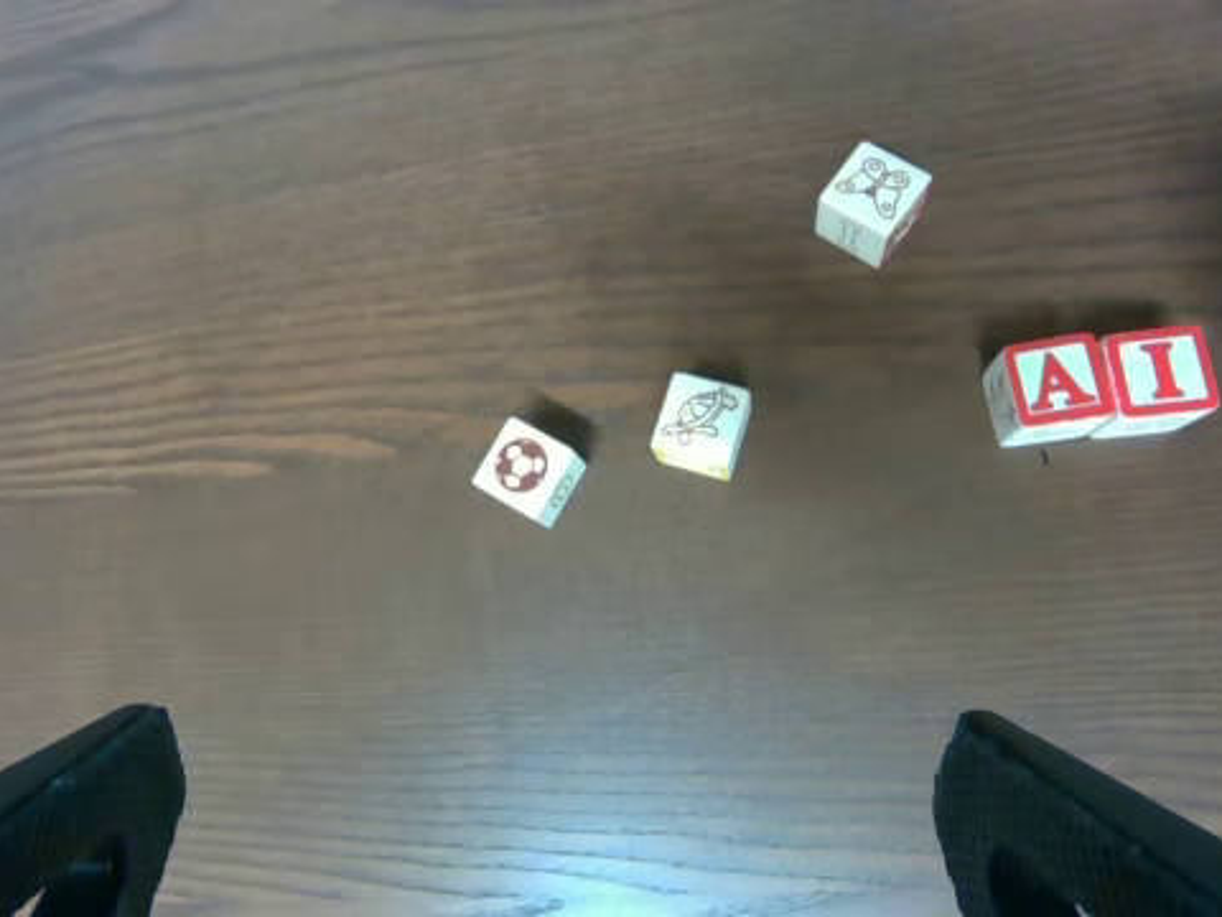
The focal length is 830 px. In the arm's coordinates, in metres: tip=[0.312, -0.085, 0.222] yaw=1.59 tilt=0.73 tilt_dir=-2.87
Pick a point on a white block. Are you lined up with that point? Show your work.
White block: at (530, 472)
Going straight down, the gripper lands at: (681, 693)
Error right in the image ~ -0.052 m
Error up in the image ~ 0.081 m
Image right, in the arm's axes = (cos(yaw), sin(yaw)) = (cos(1.59), sin(1.59)) = (-0.019, 1.000)
Image up, in the arm's axes = (-sin(yaw), cos(yaw)) = (-1.000, -0.019)
Move = error right * image right + error up * image up = -0.052 * (-0.019, 1.000) + 0.081 * (-1.000, -0.019) = (-0.080, -0.054) m
Target = tip + move = (0.312, -0.085) + (-0.080, -0.054) = (0.232, -0.139) m
Length of the move = sqrt((-0.080)**2 + (-0.054)**2) = 0.097 m
Lined up (within 0.02 m)? 0.097 >= 0.02, so no
